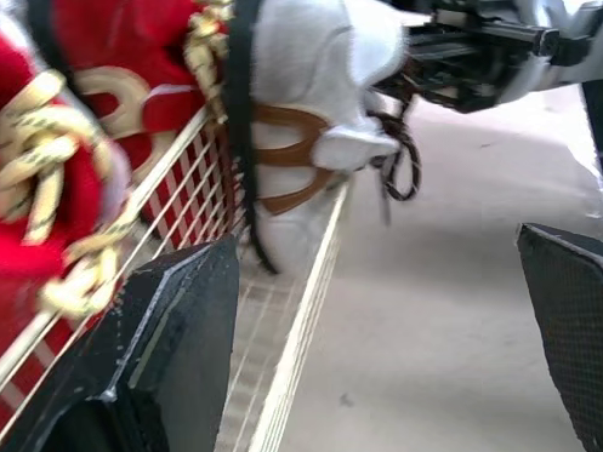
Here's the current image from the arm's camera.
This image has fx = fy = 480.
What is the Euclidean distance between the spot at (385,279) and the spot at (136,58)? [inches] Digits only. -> 8.4
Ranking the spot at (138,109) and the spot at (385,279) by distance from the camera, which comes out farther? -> spot at (385,279)
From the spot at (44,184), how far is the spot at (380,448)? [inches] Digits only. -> 8.4
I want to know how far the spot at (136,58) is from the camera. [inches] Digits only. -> 7.5
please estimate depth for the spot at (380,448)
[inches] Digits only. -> 9.9
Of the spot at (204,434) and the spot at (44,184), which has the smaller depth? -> spot at (204,434)
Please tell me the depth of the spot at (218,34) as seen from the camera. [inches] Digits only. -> 7.6
